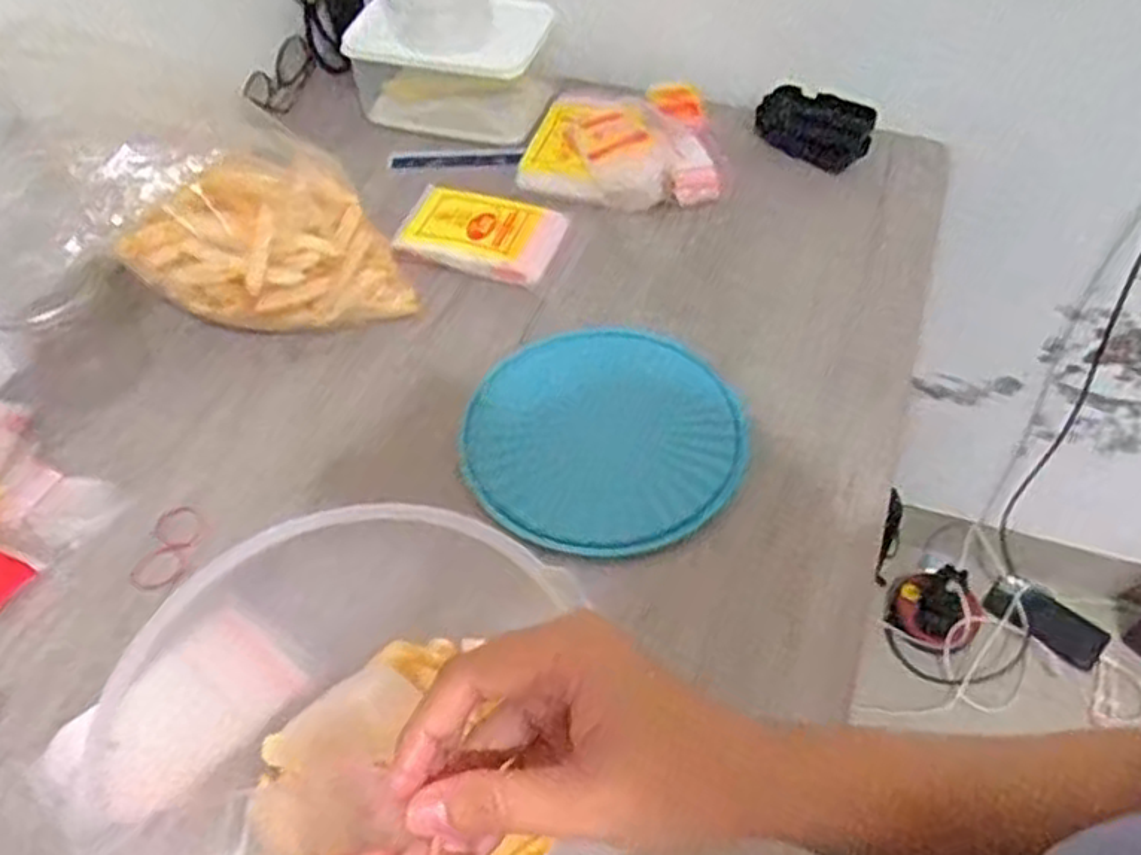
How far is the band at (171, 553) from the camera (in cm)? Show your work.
Endpoints: (190, 506), (149, 591)
Physical size ≈ 6.7 cm
Size in the image = √((190 − 149)² + (591 − 506)²) = 94 px
Focal length ≈ 940 px
Depth = focal length × physical size / size in the image = 940 × 6.7 / 94 = 67.0 cm
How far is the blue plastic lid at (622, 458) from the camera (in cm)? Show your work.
Endpoints: (458, 443), (751, 443)
Physical size ≈ 21.5 cm
Size in the image = 751 − 458 = 293 px
Depth = focal length × physical size / size in the image = 940 × 21.5 / 293 = 69.0 cm
